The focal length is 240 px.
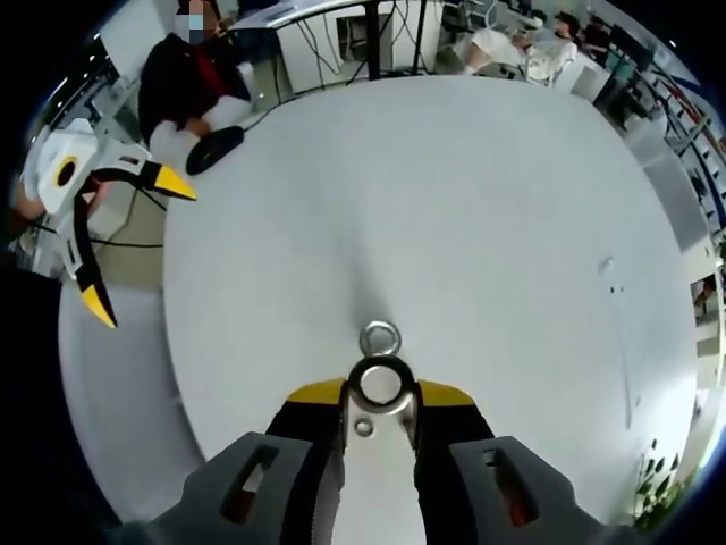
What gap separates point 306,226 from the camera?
24.8 centimetres

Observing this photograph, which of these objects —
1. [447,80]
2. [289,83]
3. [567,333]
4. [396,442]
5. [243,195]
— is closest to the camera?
[396,442]

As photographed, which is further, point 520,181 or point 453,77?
point 453,77

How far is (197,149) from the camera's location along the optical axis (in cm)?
26.0

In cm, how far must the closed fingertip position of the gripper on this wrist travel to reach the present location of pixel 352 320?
9.9

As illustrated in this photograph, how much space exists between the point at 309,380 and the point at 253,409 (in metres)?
0.07

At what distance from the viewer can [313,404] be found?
0.08 metres

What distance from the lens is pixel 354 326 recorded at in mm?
219

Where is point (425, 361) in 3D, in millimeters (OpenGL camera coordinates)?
(50, -76, -208)

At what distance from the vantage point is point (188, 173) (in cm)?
26.7

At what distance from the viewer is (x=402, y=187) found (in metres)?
0.26

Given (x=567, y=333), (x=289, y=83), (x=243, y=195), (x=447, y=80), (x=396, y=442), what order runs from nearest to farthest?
(x=396, y=442)
(x=567, y=333)
(x=243, y=195)
(x=447, y=80)
(x=289, y=83)

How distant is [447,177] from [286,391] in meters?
0.29

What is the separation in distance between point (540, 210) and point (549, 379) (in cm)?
21.0

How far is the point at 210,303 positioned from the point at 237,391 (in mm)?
101

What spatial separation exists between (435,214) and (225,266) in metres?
0.24

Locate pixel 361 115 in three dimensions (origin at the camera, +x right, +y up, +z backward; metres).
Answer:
(-0.015, 0.240, -0.298)

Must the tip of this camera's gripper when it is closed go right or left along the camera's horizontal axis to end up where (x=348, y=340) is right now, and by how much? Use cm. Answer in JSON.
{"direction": "left", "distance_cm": 2.5}

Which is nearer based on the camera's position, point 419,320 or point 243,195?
point 419,320

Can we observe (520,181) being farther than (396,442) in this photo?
Yes

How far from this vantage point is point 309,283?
230 mm

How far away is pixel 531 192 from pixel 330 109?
31.8 centimetres

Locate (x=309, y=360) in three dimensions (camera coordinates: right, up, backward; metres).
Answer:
(-0.058, -0.077, -0.210)

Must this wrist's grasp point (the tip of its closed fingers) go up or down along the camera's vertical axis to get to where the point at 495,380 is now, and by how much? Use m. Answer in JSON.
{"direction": "down", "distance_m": 0.039}

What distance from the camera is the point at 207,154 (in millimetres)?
263

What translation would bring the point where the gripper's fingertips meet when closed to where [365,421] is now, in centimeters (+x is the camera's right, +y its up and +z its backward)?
(-0.9, -7.0, -6.8)

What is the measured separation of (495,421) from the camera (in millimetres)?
187
